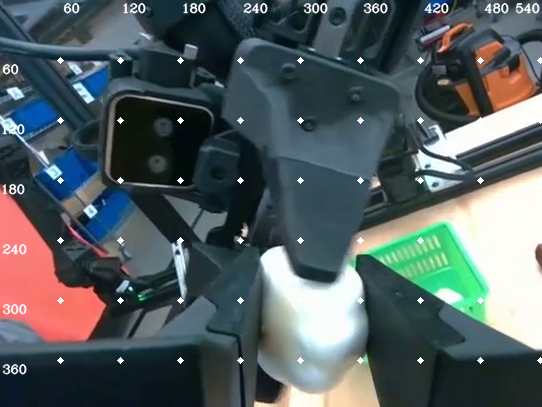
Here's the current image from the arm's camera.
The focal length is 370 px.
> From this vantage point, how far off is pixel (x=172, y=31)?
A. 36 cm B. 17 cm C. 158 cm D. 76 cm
B
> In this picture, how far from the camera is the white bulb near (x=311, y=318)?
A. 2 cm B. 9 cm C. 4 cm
B
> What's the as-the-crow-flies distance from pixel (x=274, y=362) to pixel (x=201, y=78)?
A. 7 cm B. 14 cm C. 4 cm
B
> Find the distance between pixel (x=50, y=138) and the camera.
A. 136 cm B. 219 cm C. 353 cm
C
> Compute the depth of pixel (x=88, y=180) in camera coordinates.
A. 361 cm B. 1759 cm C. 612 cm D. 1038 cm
A
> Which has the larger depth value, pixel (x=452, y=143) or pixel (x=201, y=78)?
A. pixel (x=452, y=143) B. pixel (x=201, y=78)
A
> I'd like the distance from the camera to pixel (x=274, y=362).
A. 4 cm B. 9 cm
B
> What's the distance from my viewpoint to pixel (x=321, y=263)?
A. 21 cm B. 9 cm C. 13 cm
B
